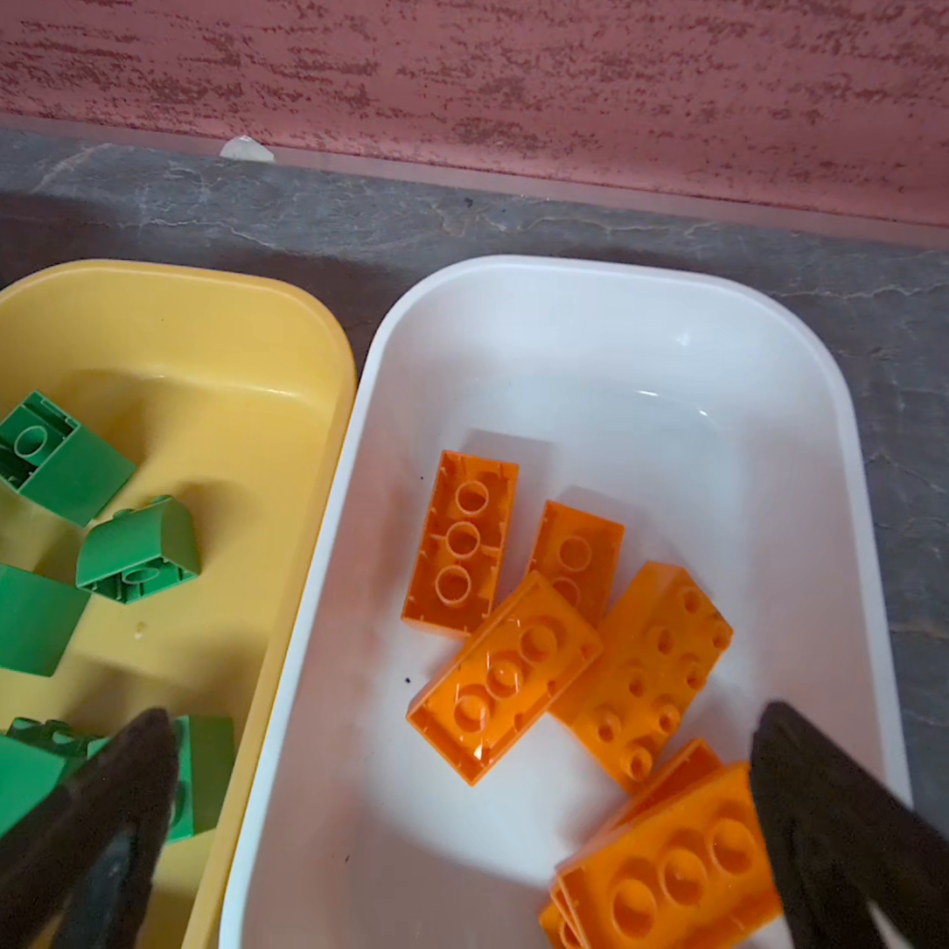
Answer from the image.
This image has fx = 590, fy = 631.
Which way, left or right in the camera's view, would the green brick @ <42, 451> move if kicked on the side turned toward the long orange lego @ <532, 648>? left
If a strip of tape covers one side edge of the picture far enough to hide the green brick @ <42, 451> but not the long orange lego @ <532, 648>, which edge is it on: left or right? left
